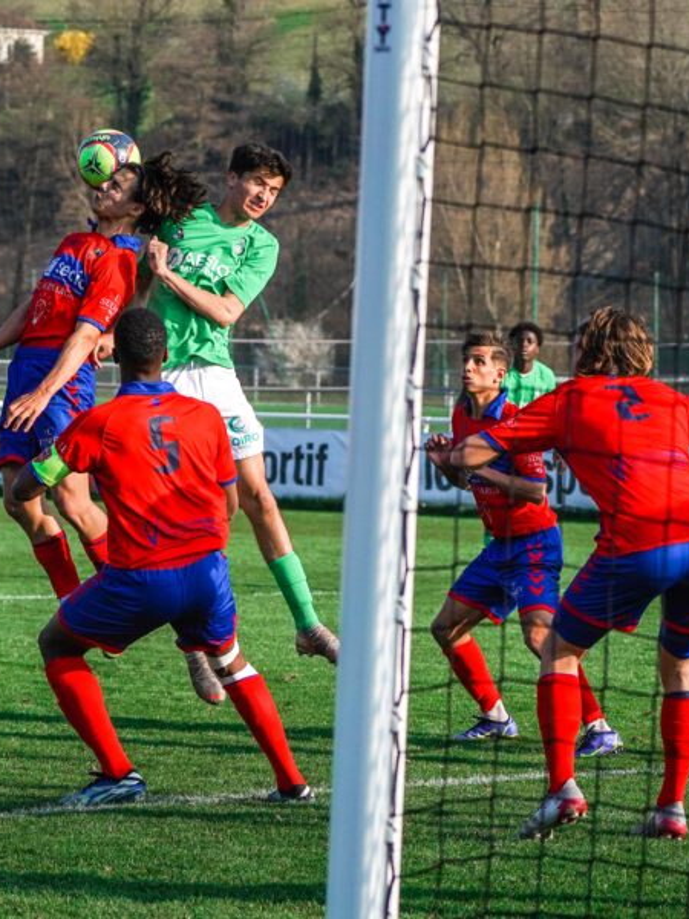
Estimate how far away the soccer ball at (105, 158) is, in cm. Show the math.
Edge pixels: (77, 171), (133, 138)
Actual size ≈ 25.6 cm
Apparent size = sqrt((133 - 77)^2 + (171 - 138)^2) = 65 px
Focal length ≈ 3570 px
Depth = focal length * actual size / apparent size = 3570 * 25.6 / 65 = 1406.0 cm
